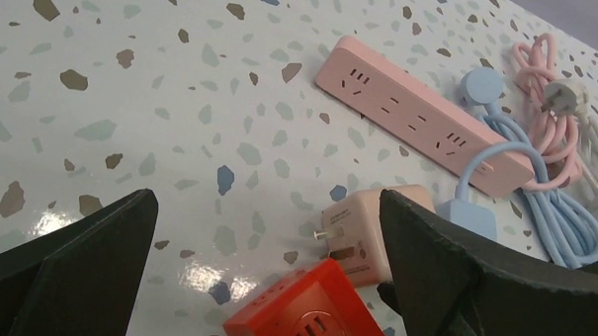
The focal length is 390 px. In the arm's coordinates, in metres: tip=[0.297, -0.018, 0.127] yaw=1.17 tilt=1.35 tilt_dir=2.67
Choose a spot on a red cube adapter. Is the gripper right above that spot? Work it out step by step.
Red cube adapter: pixel (308, 322)
Spot straight below the gripper: (211, 256)
Gap right in the image ≈ 0.042 m
Gap up in the image ≈ -0.040 m
Image right, in the arm's axes = (cos(yaw), sin(yaw)) = (cos(1.17), sin(1.17)) = (0.390, 0.921)
Image up, in the arm's axes = (-sin(yaw), cos(yaw)) = (-0.921, 0.390)
Move = gap right * image right + gap up * image up = 0.042 * (0.390, 0.921) + (-0.040) * (-0.921, 0.390) = (0.053, 0.023) m
Goal = tip + move = (0.297, -0.018) + (0.053, 0.023) = (0.350, 0.005) m
Length of the move = sqrt(0.053^2 + 0.023^2) = 0.058 m
Lined up (within 0.02 m)? 0.058 >= 0.02, so no
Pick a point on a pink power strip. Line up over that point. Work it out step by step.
Pink power strip: pixel (377, 88)
Spot straight below the gripper: (211, 256)
Gap right in the image ≈ 0.116 m
Gap up in the image ≈ 0.135 m
Image right, in the arm's axes = (cos(yaw), sin(yaw)) = (cos(1.17), sin(1.17)) = (0.390, 0.921)
Image up, in the arm's axes = (-sin(yaw), cos(yaw)) = (-0.921, 0.390)
Move = gap right * image right + gap up * image up = 0.116 * (0.390, 0.921) + 0.135 * (-0.921, 0.390) = (-0.079, 0.159) m
Goal = tip + move = (0.297, -0.018) + (-0.079, 0.159) = (0.218, 0.141) m
Length of the move = sqrt((-0.079)^2 + 0.159^2) = 0.178 m
Lined up to begin with (within 0.02 m)? 0.178 >= 0.02, so no
